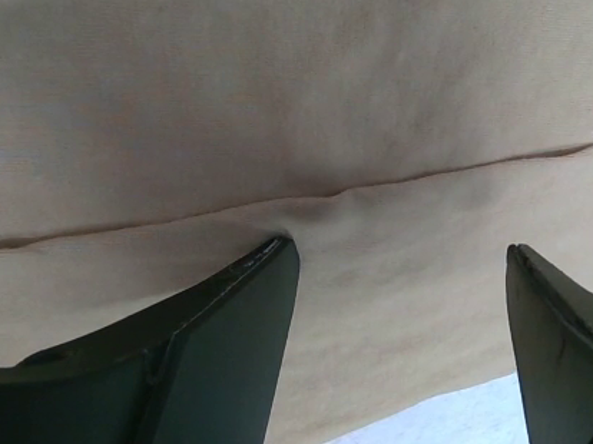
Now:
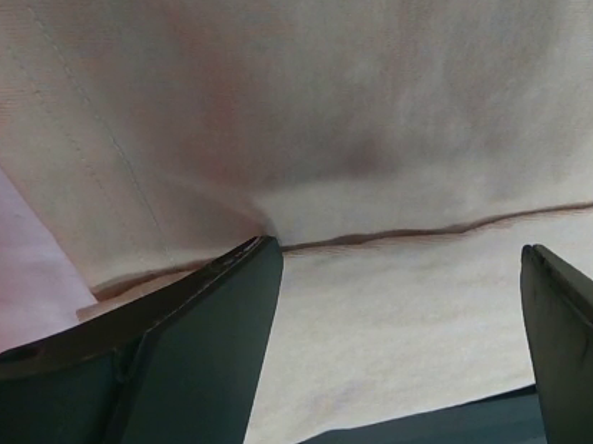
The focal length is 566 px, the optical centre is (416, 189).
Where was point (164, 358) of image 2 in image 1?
on the gripper
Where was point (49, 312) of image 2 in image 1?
out of view
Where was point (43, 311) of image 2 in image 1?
out of view
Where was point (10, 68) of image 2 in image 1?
out of view
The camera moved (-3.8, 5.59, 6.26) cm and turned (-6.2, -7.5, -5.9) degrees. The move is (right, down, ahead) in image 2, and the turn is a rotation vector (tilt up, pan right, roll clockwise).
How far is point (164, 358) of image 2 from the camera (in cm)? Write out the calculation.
In image 1: it moves with the camera, so can't triangulate
Depth by eye ≈ 8.4 cm
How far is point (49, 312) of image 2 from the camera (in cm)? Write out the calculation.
In image 1: out of view, so can't triangulate
Depth by eye ≈ 15.6 cm
